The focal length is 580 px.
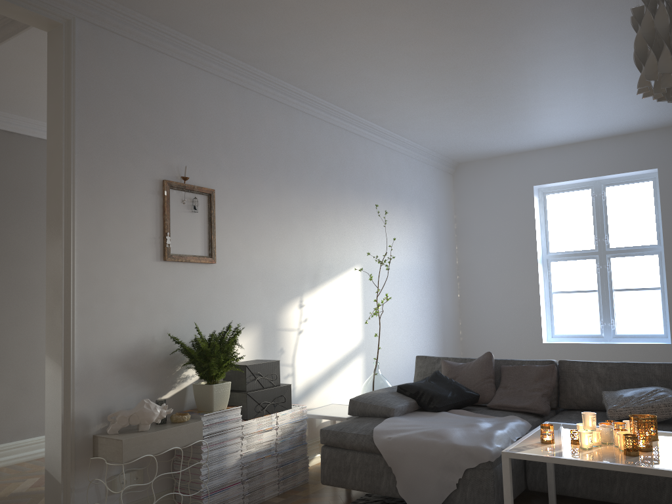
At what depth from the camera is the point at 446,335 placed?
6.46 metres

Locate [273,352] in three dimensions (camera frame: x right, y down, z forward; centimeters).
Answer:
(-43, 64, 405)

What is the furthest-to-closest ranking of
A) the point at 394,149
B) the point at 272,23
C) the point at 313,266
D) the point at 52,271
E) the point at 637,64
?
the point at 394,149 > the point at 313,266 > the point at 272,23 > the point at 52,271 > the point at 637,64

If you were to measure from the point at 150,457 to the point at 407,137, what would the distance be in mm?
3836

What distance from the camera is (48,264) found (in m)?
2.89

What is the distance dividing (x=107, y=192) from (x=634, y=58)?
8.13ft

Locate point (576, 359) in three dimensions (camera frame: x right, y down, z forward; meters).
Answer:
(2.50, 1.02, 6.05)

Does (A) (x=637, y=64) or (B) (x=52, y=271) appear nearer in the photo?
(A) (x=637, y=64)

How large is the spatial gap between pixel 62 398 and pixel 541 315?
498 centimetres

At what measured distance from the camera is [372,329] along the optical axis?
16.9 feet

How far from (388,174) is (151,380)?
321 centimetres

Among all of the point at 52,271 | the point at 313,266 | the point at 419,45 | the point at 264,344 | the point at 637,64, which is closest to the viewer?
the point at 637,64

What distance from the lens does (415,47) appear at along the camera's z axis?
146 inches

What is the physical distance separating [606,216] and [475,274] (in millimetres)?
1508

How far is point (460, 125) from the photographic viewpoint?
5377 millimetres

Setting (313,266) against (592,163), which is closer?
(313,266)

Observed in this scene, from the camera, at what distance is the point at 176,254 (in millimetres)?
3387

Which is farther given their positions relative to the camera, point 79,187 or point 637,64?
point 79,187

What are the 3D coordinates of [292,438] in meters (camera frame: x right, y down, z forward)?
(-0.28, 1.14, 3.75)

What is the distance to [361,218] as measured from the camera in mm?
5149

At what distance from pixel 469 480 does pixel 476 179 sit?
4417 millimetres

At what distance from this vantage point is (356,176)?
16.8 ft

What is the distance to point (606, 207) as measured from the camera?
6162 mm
